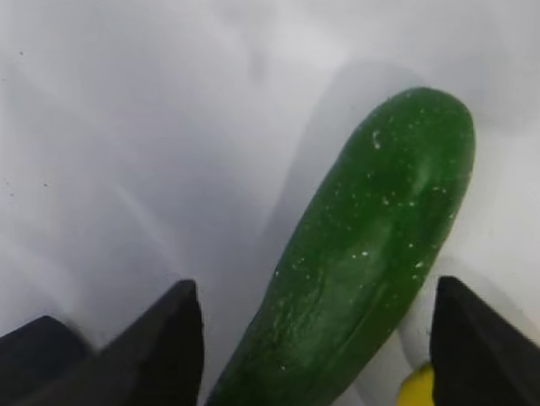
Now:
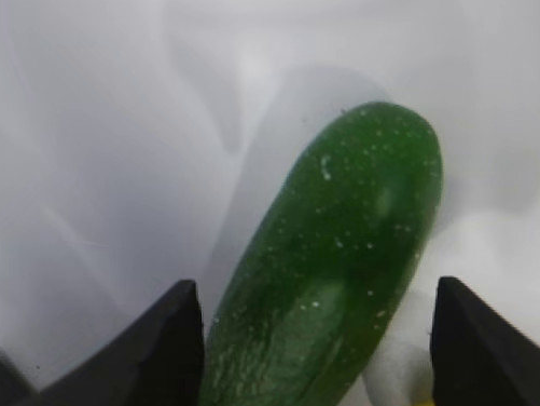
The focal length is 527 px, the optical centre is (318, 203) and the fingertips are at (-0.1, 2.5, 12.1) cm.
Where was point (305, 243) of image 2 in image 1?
[357, 202]
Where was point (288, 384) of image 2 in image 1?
[338, 325]
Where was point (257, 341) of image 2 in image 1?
[312, 287]
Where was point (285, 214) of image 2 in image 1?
[340, 179]
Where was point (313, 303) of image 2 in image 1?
[362, 253]
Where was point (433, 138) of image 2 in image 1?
[468, 116]
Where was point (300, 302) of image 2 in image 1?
[351, 252]
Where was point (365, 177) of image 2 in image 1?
[410, 146]
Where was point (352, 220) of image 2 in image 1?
[398, 183]
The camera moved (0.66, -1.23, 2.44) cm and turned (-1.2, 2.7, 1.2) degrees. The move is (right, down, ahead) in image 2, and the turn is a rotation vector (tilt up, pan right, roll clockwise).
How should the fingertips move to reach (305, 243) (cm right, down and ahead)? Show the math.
In image 1: (357, 202)
Lens distortion: small
Corrected for the turn = (357, 202) rotated by (1.2, -2.7, -1.2) degrees = (332, 190)
Disparity in y = 190 - 243 = -53 px
Pixels from centre = 190 - 203 = -13 px
Depth = (focal length * move down - pixels from centre * move ahead) / disparity = (527 * (-1.23) - (-13) * 2.44) / (-53) = (-648.21 - (-31.72)) / (-53) = -616.49 / (-53) = 11.6 cm
Right of the camera = (x - centre x) * depth / focal length = (305 - 318) * 11.6 / 527 = -0.3 cm
Down from the camera = (y - centre y) * depth / focal length = (243 - 203) * 11.6 / 527 = 0.9 cm
Offset = (right, down, depth) - fingertips = (-0.3, 0.9, 11.6) - (-0.1, 2.5, 12.1) = (-0.2, -1.6, -0.5) cm
Would closing now pinch that exact spot? maybe
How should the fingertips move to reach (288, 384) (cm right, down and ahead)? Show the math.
In image 1: (338, 325)
Lens distortion: small
Corrected for the turn = (338, 325) rotated by (1.2, -2.7, -1.2) degrees = (316, 313)
Disparity in y = 313 - 384 = -71 px
Pixels from centre = 313 - 203 = 110 px
Depth = (focal length * move down - pixels from centre * move ahead) / disparity = (527 * (-1.23) - 110 * 2.44) / (-71) = (-648.21 - 268.4) / (-71) = -916.61 / (-71) = 12.9 cm
Right of the camera = (x - centre x) * depth / focal length = (288 - 318) * 12.9 / 527 = -0.7 cm
Down from the camera = (y - centre y) * depth / focal length = (384 - 203) * 12.9 / 527 = 4.4 cm
Offset = (right, down, depth) - fingertips = (-0.7, 4.4, 12.9) - (-0.1, 2.5, 12.1) = (-0.6, 1.9, 0.8) cm
Would closing now pinch that exact spot? no
